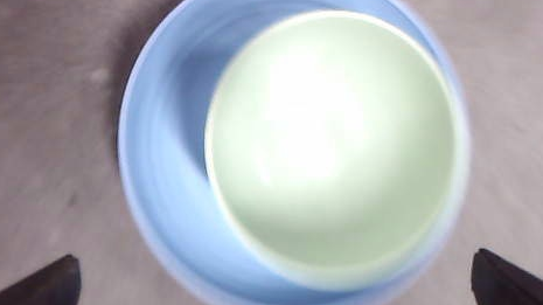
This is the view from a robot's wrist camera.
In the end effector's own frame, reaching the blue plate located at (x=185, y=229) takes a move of 52 mm left, 75 mm down and 147 mm forward.
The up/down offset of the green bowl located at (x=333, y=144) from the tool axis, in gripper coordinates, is 44 mm down.
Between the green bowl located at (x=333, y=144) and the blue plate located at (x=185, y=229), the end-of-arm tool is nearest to the blue plate.
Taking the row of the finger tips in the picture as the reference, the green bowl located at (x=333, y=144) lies above it.
